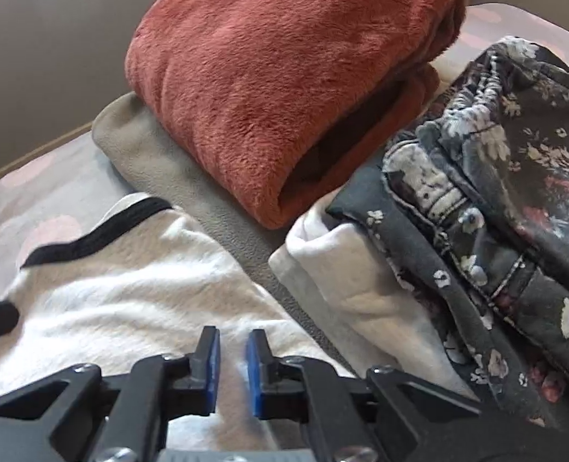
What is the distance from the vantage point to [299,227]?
0.194 meters

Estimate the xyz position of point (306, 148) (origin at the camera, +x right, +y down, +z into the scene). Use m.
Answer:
(0.011, -0.041, 0.203)

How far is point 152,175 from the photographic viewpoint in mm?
317

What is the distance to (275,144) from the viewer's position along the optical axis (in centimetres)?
20.3

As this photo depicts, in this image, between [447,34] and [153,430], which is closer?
[153,430]

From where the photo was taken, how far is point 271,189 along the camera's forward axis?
0.675ft

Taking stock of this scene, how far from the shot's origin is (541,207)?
0.156 meters

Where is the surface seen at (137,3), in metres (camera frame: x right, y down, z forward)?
(-0.403, -0.662, 0.996)

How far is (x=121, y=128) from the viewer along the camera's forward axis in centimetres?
35.5

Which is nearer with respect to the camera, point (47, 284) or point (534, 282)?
point (534, 282)

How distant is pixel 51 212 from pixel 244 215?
21.2 centimetres

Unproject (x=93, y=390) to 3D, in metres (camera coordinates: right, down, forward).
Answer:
(-0.040, 0.035, 0.077)

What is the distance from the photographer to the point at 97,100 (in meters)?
1.127

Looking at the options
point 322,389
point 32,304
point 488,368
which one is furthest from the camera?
point 32,304

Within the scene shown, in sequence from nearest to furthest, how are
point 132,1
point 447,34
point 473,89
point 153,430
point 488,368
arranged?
point 153,430
point 488,368
point 473,89
point 447,34
point 132,1

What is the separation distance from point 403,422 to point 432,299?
0.101 meters

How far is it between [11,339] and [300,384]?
0.143 metres

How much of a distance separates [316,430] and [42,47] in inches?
47.39

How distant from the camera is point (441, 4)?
219 mm

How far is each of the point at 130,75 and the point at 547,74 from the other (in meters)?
0.337

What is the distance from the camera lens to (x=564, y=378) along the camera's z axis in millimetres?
130

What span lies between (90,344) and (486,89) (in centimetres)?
22.3
